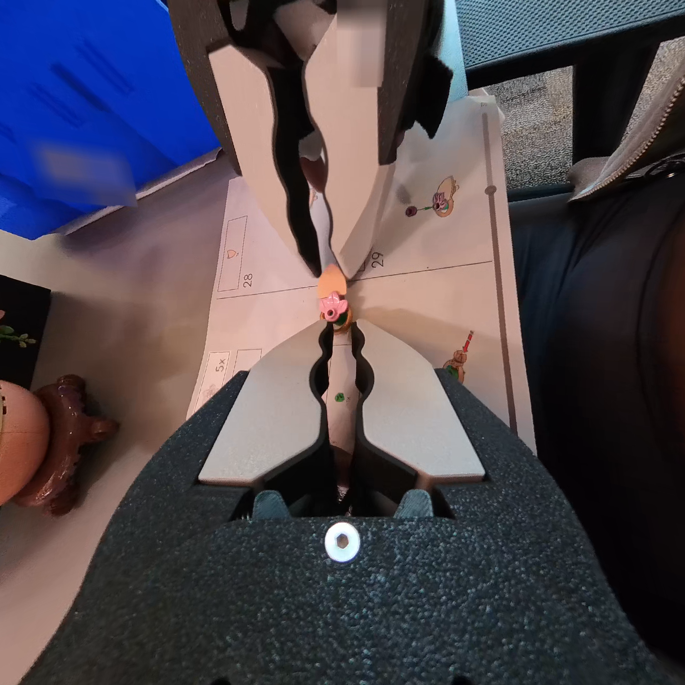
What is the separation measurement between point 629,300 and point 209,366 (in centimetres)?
23.5

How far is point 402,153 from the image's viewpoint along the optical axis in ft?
0.531

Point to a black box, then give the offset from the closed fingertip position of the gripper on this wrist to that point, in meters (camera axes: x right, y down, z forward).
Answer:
(18, 326), offset (-0.284, -0.005, 0.108)

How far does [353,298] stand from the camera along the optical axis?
0.503 ft

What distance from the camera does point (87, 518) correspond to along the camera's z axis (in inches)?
7.56

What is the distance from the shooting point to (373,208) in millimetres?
118

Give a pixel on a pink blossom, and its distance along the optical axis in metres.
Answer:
(333, 309), 0.142 metres

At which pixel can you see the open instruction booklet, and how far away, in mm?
[426, 296], 139 mm

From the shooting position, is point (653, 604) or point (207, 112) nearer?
point (207, 112)

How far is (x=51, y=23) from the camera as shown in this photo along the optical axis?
0.137 meters

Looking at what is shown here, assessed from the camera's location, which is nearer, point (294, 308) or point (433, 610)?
point (433, 610)

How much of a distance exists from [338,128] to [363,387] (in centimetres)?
9.4

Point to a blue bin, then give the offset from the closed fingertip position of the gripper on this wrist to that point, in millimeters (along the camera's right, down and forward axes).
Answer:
(74, 111), offset (-165, -133, 33)

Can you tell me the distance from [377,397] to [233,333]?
126mm

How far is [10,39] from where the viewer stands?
142 mm

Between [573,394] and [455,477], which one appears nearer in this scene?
[455,477]

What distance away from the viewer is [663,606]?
138 millimetres

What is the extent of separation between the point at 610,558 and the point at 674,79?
22.3 cm

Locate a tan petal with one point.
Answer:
(332,285)

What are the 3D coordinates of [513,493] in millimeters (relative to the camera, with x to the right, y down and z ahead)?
(36, 32, 60)

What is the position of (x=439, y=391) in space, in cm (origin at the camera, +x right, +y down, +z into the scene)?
(2.9, 1.5, 8.6)

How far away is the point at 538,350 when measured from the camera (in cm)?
19.8
